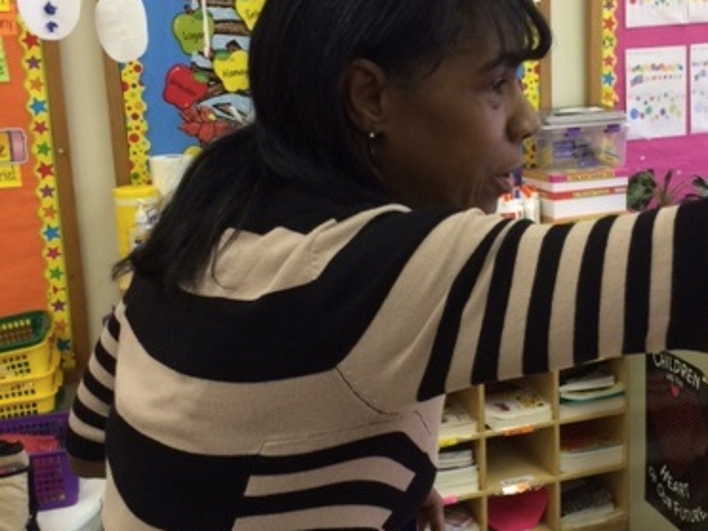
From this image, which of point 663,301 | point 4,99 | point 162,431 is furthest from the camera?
point 4,99

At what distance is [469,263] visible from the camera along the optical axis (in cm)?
69

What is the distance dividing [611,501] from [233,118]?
5.31ft

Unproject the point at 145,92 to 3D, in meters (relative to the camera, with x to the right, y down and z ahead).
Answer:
(-0.58, -0.48, 3.24)

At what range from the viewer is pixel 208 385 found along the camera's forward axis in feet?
2.63

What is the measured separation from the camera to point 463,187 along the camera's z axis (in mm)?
926

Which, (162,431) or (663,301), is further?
(162,431)

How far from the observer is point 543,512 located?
343 centimetres

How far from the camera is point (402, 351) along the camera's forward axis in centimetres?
72

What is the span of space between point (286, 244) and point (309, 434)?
13cm

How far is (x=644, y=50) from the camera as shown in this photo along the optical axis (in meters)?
3.53

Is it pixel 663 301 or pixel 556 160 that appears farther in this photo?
pixel 556 160

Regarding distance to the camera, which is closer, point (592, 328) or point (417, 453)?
point (592, 328)

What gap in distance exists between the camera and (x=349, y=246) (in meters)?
0.74

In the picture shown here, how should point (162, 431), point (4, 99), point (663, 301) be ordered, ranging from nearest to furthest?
point (663, 301) < point (162, 431) < point (4, 99)

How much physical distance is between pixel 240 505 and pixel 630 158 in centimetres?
298

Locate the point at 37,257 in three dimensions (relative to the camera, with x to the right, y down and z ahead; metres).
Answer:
(-0.87, -0.02, 3.25)

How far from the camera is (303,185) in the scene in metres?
0.85

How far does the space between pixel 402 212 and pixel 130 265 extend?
0.31 meters

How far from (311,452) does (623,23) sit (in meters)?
2.95

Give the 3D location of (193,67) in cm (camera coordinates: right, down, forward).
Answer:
(-45, -56, 325)

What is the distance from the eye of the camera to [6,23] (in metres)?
3.15

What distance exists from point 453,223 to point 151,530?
1.13 feet
